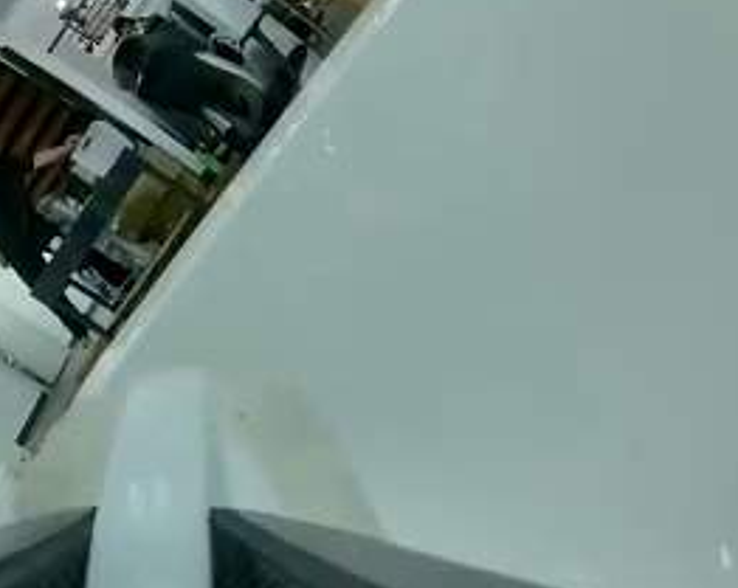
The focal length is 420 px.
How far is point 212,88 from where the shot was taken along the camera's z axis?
5.796 ft

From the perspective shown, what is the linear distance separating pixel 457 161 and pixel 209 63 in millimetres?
1930

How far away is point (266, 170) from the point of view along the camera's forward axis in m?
0.196

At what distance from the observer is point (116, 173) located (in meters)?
1.779

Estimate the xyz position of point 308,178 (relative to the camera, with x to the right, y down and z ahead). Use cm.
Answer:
(-2.6, -5.5, 20.1)

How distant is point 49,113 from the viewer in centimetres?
287.7

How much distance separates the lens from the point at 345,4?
2.048m

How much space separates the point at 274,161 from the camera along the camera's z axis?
19.4 cm

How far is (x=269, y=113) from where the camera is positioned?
6.263ft

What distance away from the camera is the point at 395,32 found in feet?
0.642

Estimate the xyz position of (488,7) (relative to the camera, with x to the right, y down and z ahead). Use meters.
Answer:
(0.070, -0.139, 0.205)

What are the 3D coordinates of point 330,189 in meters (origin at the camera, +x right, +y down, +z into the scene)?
(-0.016, -0.050, 0.206)

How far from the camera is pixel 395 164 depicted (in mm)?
213

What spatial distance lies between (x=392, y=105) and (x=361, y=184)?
40 millimetres
